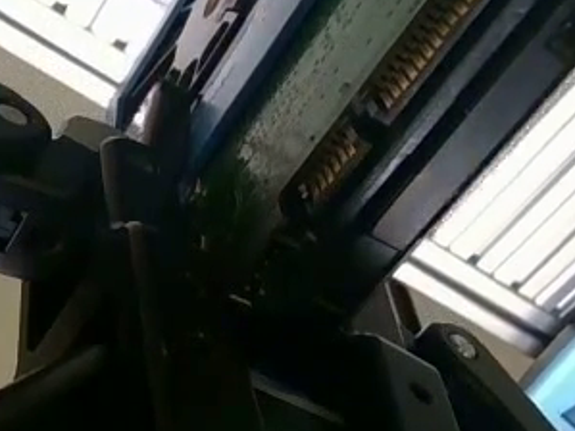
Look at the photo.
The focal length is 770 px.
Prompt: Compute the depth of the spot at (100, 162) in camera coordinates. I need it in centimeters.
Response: 12.0 centimeters.

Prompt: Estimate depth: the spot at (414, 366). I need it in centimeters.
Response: 10.6 centimeters.

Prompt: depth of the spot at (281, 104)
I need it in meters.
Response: 0.117 meters.

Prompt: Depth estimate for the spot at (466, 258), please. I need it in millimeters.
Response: 542 millimeters.

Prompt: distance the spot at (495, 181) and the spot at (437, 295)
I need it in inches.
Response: 3.7 inches.

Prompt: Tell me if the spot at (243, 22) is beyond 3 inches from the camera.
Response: Yes.

